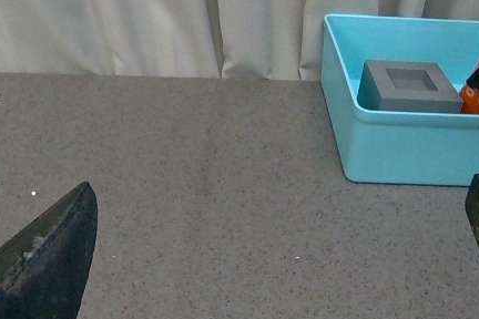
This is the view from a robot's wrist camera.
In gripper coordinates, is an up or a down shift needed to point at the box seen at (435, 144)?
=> In the gripper's frame, the vertical direction toward the box seen at (435, 144) is down.
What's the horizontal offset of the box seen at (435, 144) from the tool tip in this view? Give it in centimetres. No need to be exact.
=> The lateral offset of the box seen at (435, 144) from the gripper fingertips is 19 centimetres to the right.
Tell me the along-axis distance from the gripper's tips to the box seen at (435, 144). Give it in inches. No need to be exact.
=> Along the gripper's pointing direction, the box seen at (435, 144) lies ahead of the fingertips by 11 inches.
